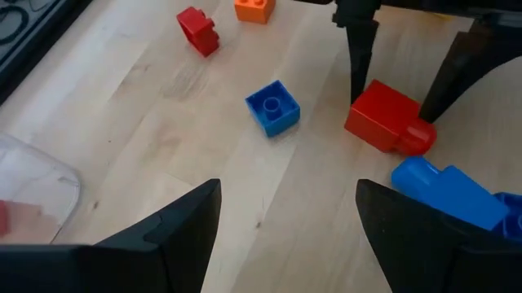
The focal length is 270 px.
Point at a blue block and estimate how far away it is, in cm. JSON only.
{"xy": [272, 105], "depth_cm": 21.2}
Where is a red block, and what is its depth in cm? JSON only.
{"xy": [385, 122], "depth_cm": 18.0}
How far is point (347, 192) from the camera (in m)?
0.195
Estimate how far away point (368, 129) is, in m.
0.193
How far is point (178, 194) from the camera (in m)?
0.212
